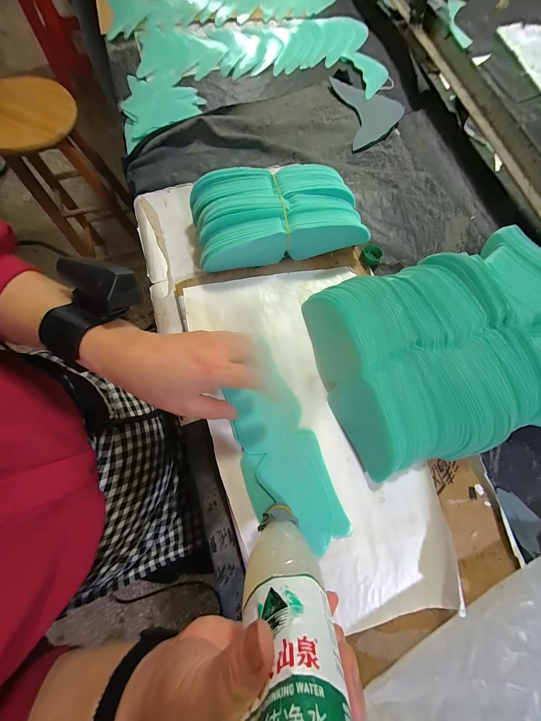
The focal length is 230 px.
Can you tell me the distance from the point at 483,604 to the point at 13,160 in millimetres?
1290

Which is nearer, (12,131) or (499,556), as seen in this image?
(499,556)

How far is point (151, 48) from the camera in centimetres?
48.4

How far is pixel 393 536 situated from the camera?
26.7 centimetres

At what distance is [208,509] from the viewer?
11.09 inches

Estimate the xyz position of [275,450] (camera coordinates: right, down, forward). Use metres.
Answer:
(0.006, 0.109, 0.281)

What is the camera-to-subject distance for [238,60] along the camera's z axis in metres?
0.448

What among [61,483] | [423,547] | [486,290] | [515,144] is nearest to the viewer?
[61,483]

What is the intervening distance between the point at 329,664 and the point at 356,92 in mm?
764

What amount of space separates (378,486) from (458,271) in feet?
0.970

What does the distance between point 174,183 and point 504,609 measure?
684 mm

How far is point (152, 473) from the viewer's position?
0.330 m

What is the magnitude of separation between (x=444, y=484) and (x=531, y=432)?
157mm

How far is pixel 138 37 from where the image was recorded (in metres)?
0.482

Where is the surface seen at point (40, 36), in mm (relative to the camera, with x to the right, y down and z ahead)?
(-1404, -1982, 1421)

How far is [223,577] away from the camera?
26.3cm

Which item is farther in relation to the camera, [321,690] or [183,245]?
[183,245]

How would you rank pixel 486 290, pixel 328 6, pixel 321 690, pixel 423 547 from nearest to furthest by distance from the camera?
pixel 321 690 < pixel 423 547 < pixel 486 290 < pixel 328 6

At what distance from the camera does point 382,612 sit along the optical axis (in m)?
0.249

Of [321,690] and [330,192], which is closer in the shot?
[321,690]

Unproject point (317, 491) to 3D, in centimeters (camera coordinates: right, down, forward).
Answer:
(5.5, 15.3, 27.2)

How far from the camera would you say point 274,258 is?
0.348 meters

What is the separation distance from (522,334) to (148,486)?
20.63 inches
